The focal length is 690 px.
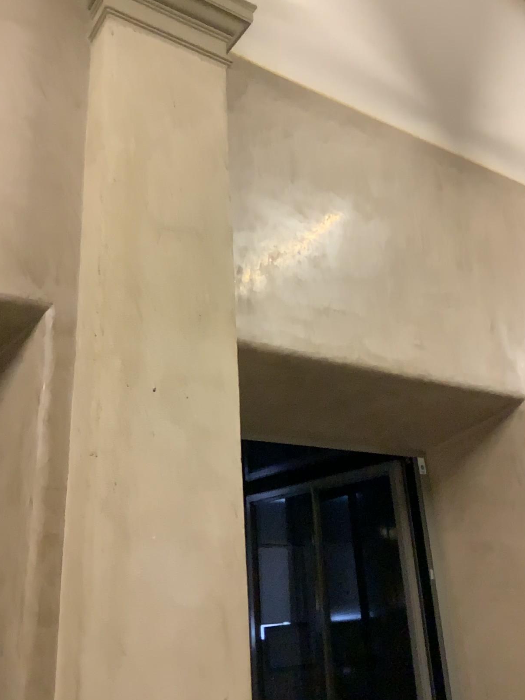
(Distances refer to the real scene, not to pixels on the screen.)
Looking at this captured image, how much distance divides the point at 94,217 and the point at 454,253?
86.1 inches

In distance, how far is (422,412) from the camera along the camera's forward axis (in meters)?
3.50

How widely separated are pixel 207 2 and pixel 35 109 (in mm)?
913

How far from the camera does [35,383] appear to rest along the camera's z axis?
2.26 m

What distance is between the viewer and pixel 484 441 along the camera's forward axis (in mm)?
3745

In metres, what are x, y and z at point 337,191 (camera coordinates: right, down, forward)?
(0.37, -0.78, 3.38)

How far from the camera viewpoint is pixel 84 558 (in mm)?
1962

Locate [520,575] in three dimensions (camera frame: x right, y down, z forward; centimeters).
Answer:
(128, 111, 352)

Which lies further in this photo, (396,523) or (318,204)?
(396,523)

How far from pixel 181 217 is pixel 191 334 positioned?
18.3 inches

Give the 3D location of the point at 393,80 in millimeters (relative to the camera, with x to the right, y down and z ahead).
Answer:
(769, -1582, 4002)

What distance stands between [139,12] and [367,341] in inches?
67.0

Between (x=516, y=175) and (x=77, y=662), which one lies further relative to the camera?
(x=516, y=175)

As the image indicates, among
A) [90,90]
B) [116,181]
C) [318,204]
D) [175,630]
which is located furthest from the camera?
[318,204]

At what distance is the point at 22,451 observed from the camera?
2220 millimetres

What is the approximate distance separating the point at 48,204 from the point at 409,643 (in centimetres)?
286

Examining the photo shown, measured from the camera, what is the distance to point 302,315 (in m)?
2.97

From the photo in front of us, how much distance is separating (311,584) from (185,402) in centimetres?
294

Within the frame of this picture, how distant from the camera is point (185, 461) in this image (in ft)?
7.24

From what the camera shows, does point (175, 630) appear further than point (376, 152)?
No

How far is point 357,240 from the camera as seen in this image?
3353mm

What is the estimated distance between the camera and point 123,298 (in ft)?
7.33

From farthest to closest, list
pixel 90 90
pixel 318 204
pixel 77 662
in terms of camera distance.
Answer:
pixel 318 204, pixel 90 90, pixel 77 662
